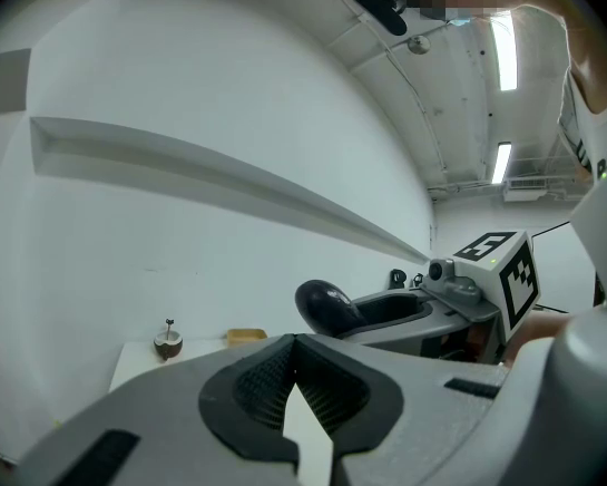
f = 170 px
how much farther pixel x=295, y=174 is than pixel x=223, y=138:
9.3 in
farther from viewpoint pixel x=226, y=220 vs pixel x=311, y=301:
pixel x=226, y=220
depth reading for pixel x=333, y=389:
2.5 in
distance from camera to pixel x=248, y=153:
24.4 in
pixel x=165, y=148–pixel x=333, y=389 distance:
31.5 in
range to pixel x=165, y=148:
18.7 in
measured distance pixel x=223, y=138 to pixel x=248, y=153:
4.6 in
